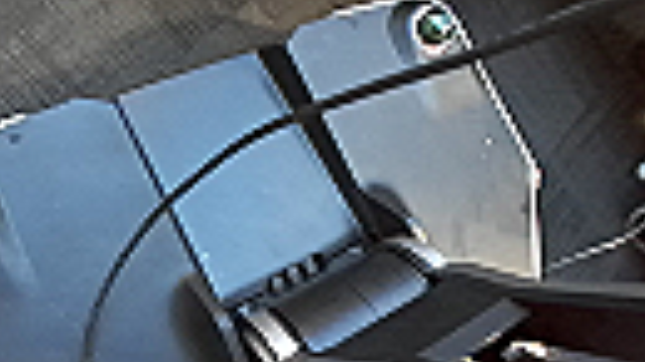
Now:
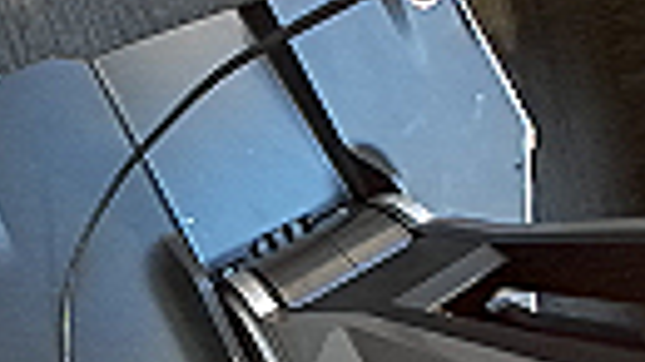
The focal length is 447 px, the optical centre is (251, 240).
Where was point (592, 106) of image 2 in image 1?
out of view
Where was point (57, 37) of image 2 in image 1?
out of view
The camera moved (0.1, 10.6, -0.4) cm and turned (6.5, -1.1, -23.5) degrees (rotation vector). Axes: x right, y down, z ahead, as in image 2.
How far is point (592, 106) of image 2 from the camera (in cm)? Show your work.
Same point in image 1: out of view, so can't triangulate
Depth by eye ≈ 100.9 cm
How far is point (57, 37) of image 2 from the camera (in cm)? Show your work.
Same point in image 1: out of view, so can't triangulate
Depth by eye ≈ 64.3 cm
